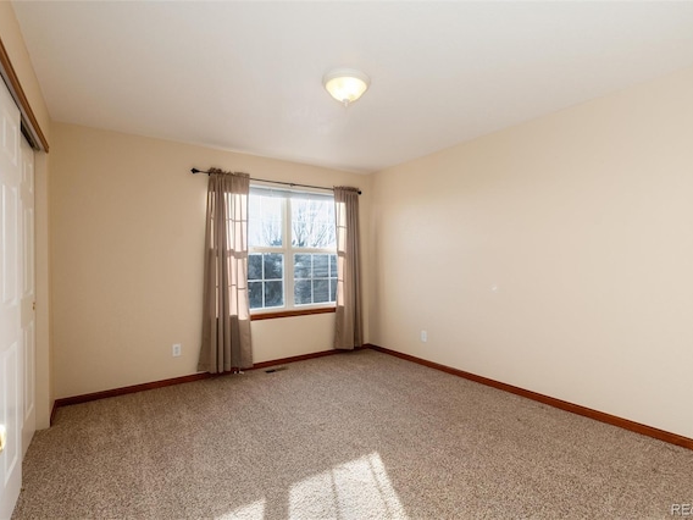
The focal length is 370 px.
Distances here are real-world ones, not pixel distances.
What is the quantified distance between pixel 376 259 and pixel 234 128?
8.01 ft

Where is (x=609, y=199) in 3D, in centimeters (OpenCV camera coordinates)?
(193, -44, 263)

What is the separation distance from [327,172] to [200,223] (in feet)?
5.54

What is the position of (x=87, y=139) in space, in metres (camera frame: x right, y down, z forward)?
(-2.27, -1.06, 3.32)

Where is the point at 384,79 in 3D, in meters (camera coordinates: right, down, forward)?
(0.26, -1.20, 2.45)

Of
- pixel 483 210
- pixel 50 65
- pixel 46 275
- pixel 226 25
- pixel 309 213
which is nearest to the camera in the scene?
pixel 226 25

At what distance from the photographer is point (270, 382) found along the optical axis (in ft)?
12.1

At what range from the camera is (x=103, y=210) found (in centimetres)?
338

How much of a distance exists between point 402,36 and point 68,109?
2.66 metres

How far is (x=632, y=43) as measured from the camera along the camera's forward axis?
2.03 m

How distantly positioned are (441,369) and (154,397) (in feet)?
9.24

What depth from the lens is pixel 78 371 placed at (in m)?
3.26

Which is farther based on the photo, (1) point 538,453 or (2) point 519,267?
(2) point 519,267

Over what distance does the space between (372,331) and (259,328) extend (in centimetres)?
160

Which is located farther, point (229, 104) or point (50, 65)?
point (229, 104)

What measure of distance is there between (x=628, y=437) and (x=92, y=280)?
436 cm

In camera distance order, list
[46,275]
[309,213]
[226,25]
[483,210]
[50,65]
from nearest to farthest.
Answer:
[226,25]
[50,65]
[46,275]
[483,210]
[309,213]

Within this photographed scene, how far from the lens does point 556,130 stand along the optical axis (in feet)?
9.66

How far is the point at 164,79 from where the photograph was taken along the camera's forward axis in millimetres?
2493

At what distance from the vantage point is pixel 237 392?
343 cm

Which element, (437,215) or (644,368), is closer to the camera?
(644,368)

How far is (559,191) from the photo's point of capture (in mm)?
2934

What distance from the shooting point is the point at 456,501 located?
5.98ft
